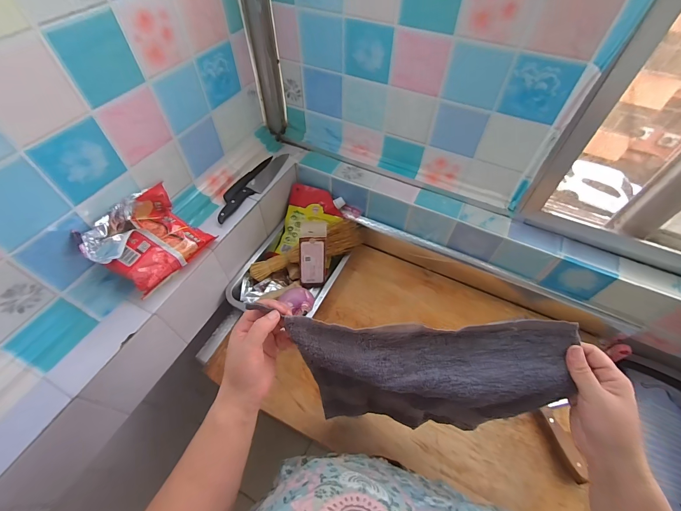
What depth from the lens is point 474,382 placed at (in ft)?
1.223

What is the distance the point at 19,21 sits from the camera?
34.6 centimetres

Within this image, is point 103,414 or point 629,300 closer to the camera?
point 103,414

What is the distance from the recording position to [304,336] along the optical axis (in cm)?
38.4

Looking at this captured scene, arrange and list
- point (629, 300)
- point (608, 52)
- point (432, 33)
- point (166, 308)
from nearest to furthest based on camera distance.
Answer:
point (608, 52), point (432, 33), point (629, 300), point (166, 308)

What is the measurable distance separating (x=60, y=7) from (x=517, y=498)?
0.949m

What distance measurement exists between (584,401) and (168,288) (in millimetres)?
614

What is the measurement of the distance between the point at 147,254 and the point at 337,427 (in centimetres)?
45.4

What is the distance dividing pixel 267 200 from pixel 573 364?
0.663 meters

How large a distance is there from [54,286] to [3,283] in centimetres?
6.1

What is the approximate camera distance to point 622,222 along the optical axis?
1.883 ft

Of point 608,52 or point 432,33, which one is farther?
point 432,33

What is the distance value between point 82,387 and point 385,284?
1.897 feet

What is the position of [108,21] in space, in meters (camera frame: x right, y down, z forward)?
(-0.309, -0.310, 0.420)

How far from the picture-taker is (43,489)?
0.473 m

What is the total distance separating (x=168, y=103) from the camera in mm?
539

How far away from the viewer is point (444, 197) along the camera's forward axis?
27.61 inches

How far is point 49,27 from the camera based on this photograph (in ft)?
1.217

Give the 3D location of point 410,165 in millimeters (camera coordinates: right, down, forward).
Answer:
(159, -203, 717)

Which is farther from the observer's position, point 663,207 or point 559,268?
point 559,268

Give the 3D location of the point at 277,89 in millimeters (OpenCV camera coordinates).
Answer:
(-145, -381, 726)

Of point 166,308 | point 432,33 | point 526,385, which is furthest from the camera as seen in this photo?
point 166,308

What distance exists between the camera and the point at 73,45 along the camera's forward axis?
0.397 m
